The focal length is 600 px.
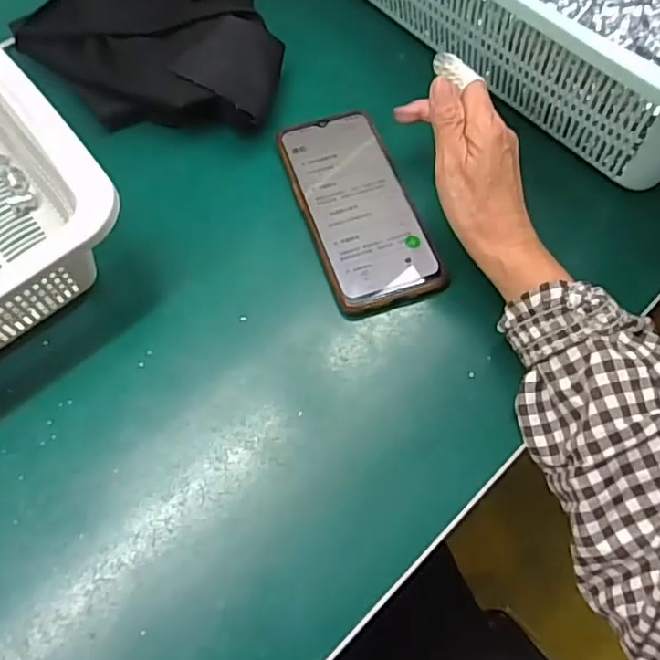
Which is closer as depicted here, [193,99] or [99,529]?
[99,529]

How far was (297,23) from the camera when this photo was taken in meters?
0.526

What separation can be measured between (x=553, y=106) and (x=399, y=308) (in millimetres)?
191

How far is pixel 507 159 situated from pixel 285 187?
0.524 ft

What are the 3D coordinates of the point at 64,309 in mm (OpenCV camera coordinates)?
(-175, -14, 399)

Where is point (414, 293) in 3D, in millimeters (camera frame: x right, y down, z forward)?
(57, -25, 405)

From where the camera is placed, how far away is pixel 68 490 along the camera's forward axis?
35.7cm

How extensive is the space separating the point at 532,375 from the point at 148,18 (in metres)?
0.413

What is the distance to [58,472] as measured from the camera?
360mm

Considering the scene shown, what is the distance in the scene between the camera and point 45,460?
1.187 ft

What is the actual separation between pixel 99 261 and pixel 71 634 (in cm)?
22.6

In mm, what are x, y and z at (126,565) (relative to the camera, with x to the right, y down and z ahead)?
(-111, 128, 341)

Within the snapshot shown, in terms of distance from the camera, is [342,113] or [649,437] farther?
[342,113]

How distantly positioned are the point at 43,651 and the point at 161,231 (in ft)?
0.847

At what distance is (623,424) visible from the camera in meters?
0.323

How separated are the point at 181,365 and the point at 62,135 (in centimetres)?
15.7

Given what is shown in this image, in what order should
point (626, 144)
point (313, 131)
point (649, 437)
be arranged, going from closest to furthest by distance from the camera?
point (649, 437), point (626, 144), point (313, 131)

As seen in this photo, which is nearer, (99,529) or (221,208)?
(99,529)

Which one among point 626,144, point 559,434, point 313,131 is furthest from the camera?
point 313,131

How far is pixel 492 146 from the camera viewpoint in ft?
1.179

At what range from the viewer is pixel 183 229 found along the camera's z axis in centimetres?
42.7

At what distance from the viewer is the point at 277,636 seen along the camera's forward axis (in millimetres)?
324

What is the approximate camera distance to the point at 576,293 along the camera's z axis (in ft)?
1.136
